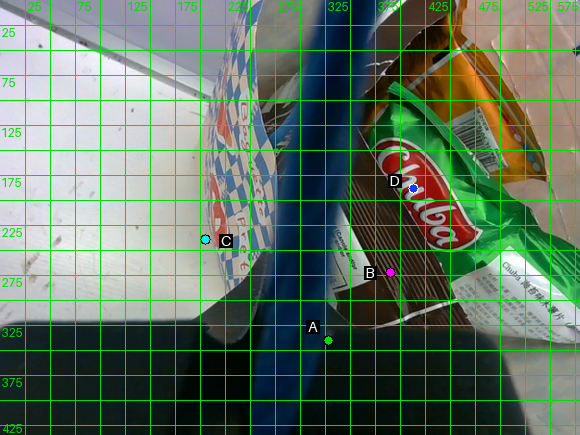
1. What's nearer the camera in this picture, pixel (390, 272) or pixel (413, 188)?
pixel (390, 272)
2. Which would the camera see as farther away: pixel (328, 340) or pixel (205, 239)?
pixel (205, 239)
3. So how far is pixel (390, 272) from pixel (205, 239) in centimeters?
25.9 cm
